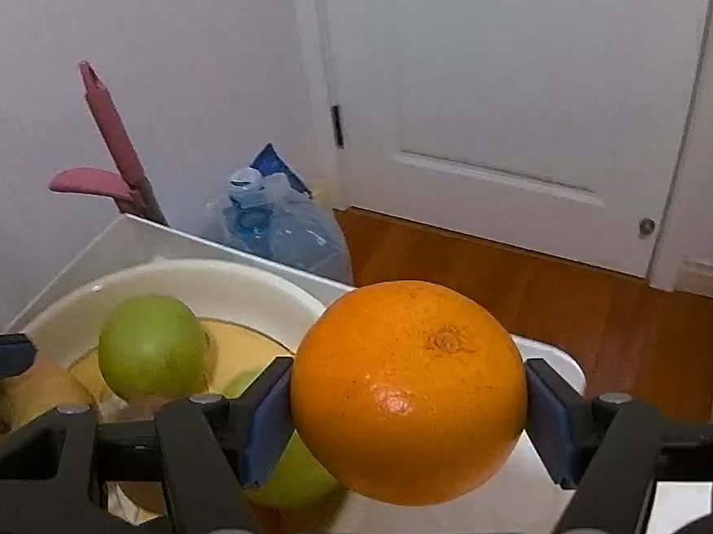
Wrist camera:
If the fruit bowl at pixel (x=232, y=293) were pushed directly toward the centre of the photo, which way would it move in the image, right or left?
1. left 2. right
Answer:
2
If you covered the half of the photo that doesn't show the part of the fruit bowl at pixel (x=232, y=293), which half would stay visible, right or left?
1. left 2. right
Answer:
1
